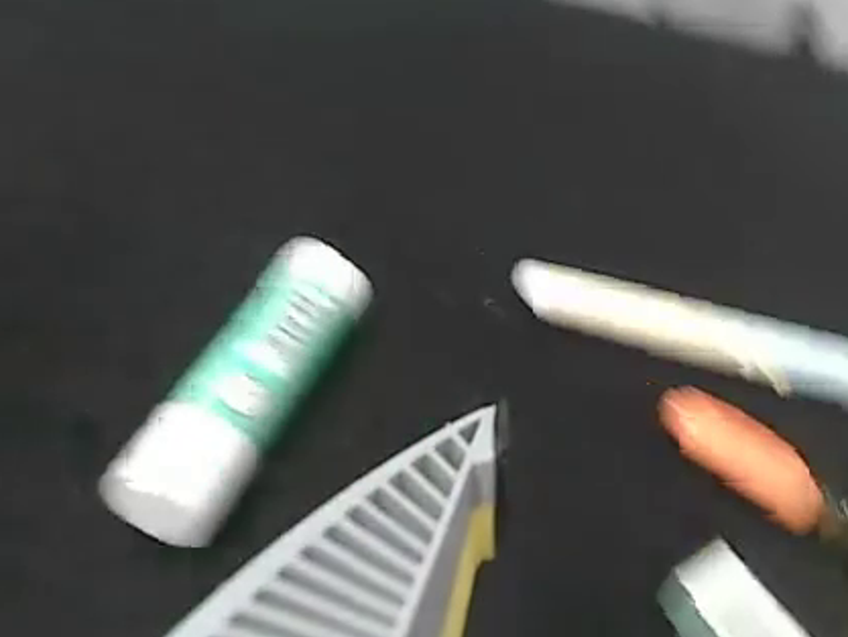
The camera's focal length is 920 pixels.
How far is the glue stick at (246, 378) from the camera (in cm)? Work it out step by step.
Real size ≈ 8.8 cm
Edge pixels: (140, 530), (336, 250)
Apparent size = √((336 − 140)² + (530 − 250)²) = 342 px
Distance = focal length × real size / apparent size = 920 × 8.8 / 342 = 23.7 cm
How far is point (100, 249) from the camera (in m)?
0.263
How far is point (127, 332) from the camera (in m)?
0.246
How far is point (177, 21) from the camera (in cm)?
34.9
